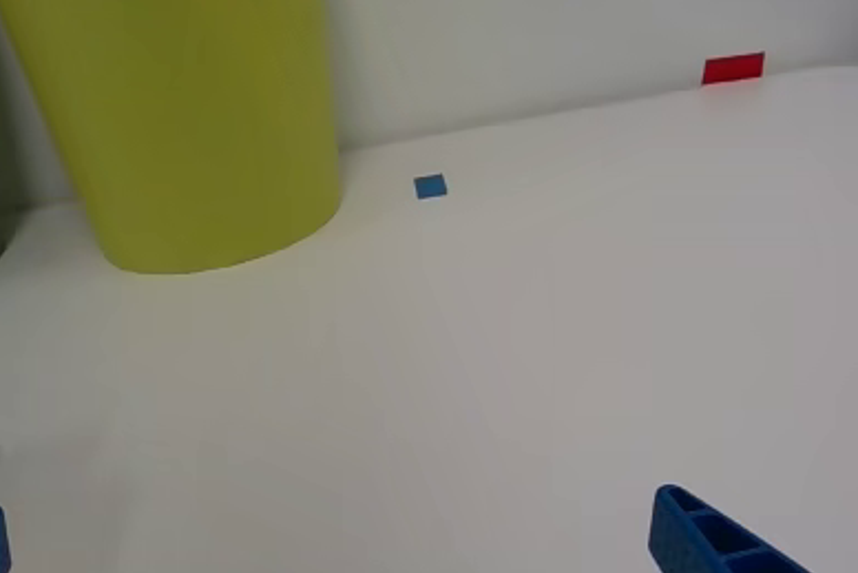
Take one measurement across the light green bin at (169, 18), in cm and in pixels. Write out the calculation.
True size ≈ 16.5 cm
Edge pixels: (27, 75), (321, 12)
Apparent size = √((321 − 27)² + (75 − 12)²) = 301 px
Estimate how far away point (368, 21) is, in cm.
61.3
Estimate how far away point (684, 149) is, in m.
0.533
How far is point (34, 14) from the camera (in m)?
0.435
